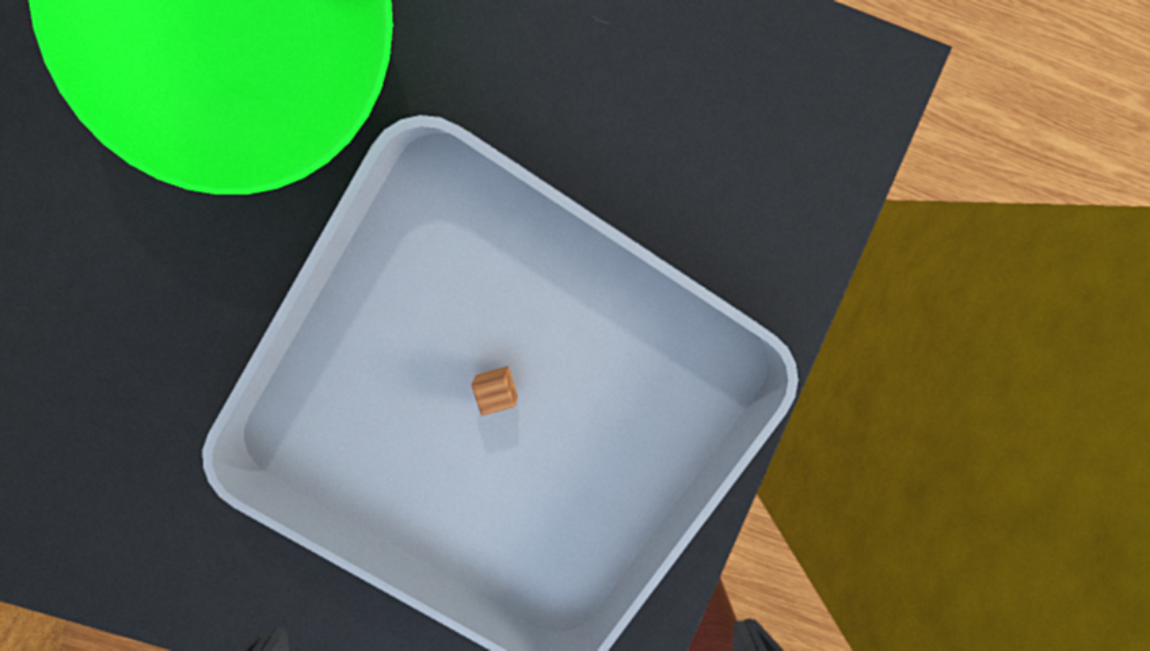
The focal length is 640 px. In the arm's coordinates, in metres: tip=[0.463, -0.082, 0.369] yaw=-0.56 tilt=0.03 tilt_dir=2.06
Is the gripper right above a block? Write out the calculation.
Block: at (494, 391)
Spot straight below the gripper: (550, 352)
Offset right in the picture ≈ -0.034 m
Offset up in the picture ≈ -0.019 m
Picture right, in the arm's axes = (cos(yaw), sin(yaw)) = (cos(-0.56), sin(-0.56)) = (0.847, -0.531)
Picture up, in the arm's axes = (-sin(yaw), cos(yaw)) = (0.531, 0.847)
Move = offset right × picture right + offset up × picture up = -0.034 × (0.847, -0.531) + (-0.019) × (0.531, 0.847) = (-0.039, 0.002) m
Goal = tip + move = (0.463, -0.082) + (-0.039, 0.002) = (0.424, -0.080) m
Length of the move = √((-0.039)² + 0.002²) = 0.039 m
Lined up (within 0.02 m)? 0.039 ≥ 0.02, so no
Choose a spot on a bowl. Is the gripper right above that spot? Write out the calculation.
Bowl: at (219, 82)
Spot straight below the gripper: (550, 352)
Offset right in the picture ≈ -0.197 m
Offset up in the picture ≈ 0.163 m
Picture right, in the arm's axes = (cos(yaw), sin(yaw)) = (cos(-0.56), sin(-0.56)) = (0.847, -0.531)
Picture up, in the arm's axes = (-sin(yaw), cos(yaw)) = (0.531, 0.847)
Move = offset right × picture right + offset up × picture up = -0.197 × (0.847, -0.531) + 0.163 × (0.531, 0.847) = (-0.080, 0.243) m
Goal = tip + move = (0.463, -0.082) + (-0.080, 0.243) = (0.383, 0.161) m
Length of the move = √((-0.080)² + 0.243²) = 0.256 m
Lined up (within 0.02 m)? 0.256 ≥ 0.02, so no
